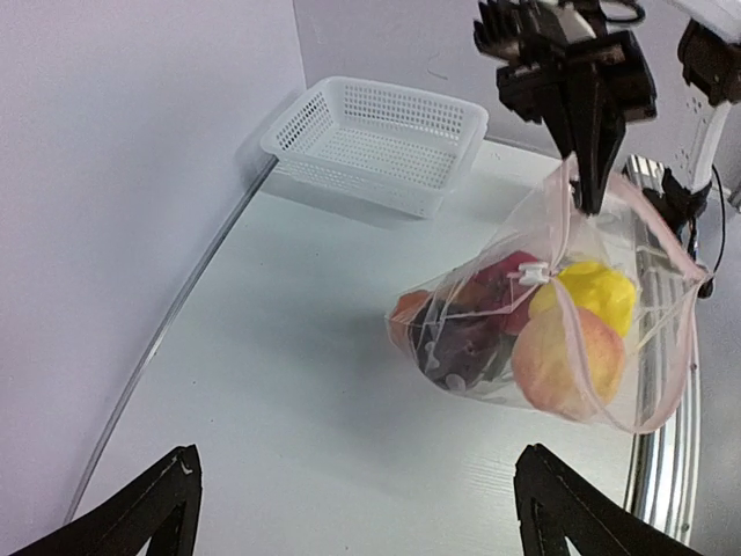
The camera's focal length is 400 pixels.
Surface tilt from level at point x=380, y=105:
83 degrees
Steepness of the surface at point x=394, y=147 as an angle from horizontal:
2 degrees
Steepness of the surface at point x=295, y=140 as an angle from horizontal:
79 degrees
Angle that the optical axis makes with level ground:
56 degrees
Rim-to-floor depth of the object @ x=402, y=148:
3.9 in
